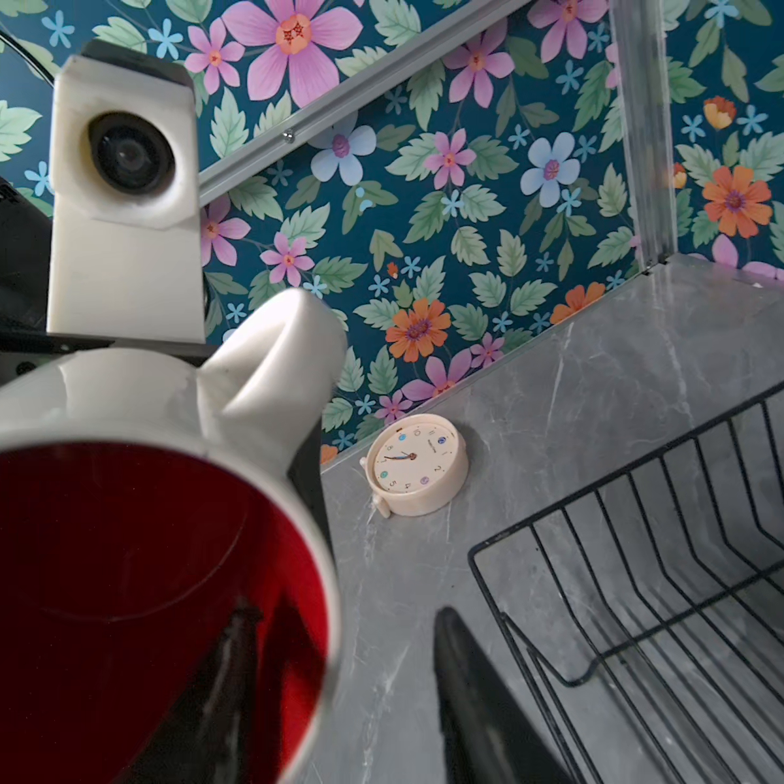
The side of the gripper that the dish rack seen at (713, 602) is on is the right.
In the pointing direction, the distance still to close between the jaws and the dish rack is 15.7 cm.
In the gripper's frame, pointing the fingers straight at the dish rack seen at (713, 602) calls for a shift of 27.9 cm to the right and 20.0 cm down.
